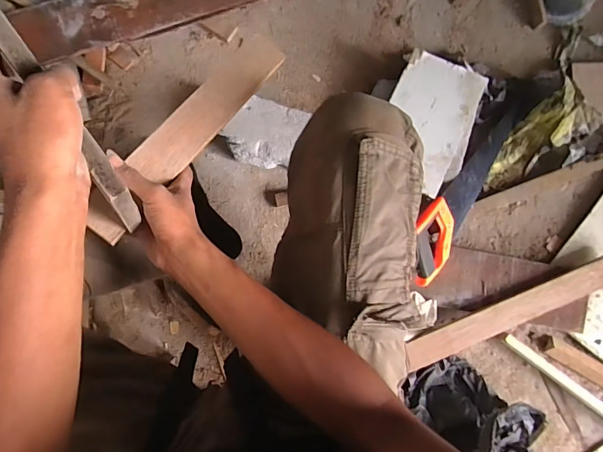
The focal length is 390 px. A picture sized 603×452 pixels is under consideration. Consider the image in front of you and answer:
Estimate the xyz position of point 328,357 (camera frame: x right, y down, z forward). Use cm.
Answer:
(2.6, 12.6, 37.6)

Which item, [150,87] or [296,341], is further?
[150,87]

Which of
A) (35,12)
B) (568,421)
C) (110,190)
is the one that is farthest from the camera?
(568,421)

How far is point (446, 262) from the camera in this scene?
0.77 meters

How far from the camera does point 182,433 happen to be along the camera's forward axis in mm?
411

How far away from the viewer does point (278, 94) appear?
0.80 metres

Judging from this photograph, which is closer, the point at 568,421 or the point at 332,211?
the point at 332,211

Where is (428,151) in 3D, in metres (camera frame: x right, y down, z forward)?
(0.230, -0.136, 0.727)

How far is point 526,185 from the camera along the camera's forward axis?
0.80m

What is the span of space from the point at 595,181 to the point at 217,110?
0.78 m

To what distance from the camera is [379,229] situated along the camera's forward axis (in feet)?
1.36

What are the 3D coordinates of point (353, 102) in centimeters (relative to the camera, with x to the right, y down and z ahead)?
(5.6, -13.7, 43.4)

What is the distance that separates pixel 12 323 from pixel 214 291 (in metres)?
0.18

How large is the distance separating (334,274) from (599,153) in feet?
2.41

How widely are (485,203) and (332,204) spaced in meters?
0.50

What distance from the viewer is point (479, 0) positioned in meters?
0.84

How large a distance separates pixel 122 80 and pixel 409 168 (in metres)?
0.63

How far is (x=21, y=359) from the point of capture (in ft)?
0.79

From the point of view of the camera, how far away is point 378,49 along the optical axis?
80.6cm

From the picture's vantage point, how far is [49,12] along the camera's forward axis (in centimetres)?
70.6

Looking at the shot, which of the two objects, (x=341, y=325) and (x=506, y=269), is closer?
(x=341, y=325)

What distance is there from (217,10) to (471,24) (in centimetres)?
52.8

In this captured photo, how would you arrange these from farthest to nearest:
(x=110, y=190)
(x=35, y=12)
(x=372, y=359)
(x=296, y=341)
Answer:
1. (x=35, y=12)
2. (x=372, y=359)
3. (x=296, y=341)
4. (x=110, y=190)
